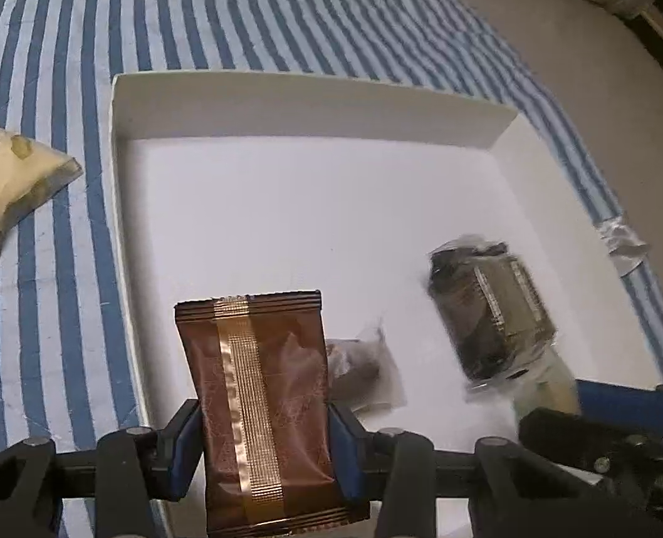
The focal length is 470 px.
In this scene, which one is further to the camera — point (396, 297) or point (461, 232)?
point (461, 232)

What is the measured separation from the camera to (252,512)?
4.94 inches

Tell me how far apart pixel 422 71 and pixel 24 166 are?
35.5cm

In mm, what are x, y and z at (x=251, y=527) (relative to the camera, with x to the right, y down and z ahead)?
(-22, 77, 123)

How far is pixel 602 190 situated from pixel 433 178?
21.0 centimetres

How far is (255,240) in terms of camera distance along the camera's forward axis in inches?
10.20

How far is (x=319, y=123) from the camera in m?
0.313

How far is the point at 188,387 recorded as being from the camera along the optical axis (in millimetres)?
204

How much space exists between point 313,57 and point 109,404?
1.051 ft

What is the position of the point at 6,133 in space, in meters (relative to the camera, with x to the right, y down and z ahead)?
(-0.186, -0.085, 0.218)

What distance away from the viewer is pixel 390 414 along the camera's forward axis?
0.236m

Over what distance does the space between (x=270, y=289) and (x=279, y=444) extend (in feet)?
0.396

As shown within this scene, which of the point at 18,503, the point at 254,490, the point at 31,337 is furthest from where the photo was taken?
the point at 31,337

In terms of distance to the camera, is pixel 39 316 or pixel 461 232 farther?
pixel 461 232

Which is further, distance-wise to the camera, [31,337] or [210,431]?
[31,337]

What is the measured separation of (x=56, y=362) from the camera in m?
0.188

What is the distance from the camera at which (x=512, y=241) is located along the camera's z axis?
0.350 m

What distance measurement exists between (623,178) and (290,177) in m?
0.479

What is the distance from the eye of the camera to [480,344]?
255 mm

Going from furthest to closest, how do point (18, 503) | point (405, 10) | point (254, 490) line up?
point (405, 10) > point (254, 490) > point (18, 503)

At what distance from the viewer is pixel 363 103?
12.37 inches

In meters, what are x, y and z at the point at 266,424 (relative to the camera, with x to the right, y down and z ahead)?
(-0.020, 0.048, 0.138)

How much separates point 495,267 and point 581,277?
119 millimetres
